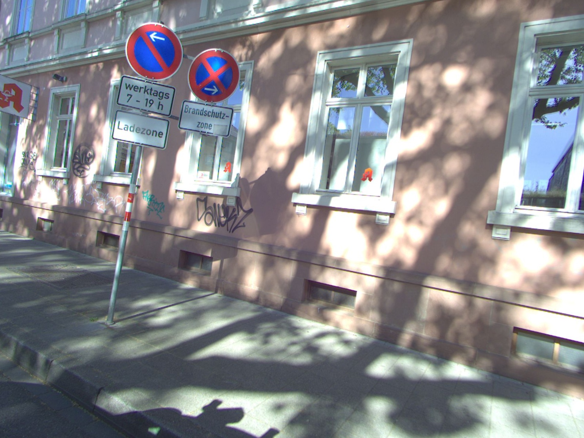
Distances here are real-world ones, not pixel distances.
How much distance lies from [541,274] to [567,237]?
0.42m

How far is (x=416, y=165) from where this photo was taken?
14.4 feet

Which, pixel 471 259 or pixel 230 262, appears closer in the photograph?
pixel 471 259

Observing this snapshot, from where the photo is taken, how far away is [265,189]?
5.49 meters

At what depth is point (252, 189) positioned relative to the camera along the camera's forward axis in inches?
221

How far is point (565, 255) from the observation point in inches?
141

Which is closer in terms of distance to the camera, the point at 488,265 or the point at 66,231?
the point at 488,265

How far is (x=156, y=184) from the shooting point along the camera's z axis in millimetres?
6782

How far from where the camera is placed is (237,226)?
565 cm

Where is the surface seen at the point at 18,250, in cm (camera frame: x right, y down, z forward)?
(-558, 62, 738)

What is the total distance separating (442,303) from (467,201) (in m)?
1.15

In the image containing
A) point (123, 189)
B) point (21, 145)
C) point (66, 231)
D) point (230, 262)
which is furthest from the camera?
point (21, 145)

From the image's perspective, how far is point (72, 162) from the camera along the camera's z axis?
27.4ft

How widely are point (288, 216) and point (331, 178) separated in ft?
3.54

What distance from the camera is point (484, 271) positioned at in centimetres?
393

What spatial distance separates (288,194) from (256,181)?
2.11 ft

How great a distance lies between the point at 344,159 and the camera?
5559 mm

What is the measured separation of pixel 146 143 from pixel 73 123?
5.86m

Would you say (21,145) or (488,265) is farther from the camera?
(21,145)

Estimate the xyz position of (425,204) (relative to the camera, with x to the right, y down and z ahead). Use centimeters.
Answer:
(159, -17, 430)

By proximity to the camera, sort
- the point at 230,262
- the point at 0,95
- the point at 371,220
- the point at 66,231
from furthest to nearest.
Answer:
the point at 0,95
the point at 66,231
the point at 230,262
the point at 371,220

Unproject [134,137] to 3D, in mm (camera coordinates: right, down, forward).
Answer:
(-1678, -834, 3881)

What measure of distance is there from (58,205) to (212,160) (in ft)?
14.3
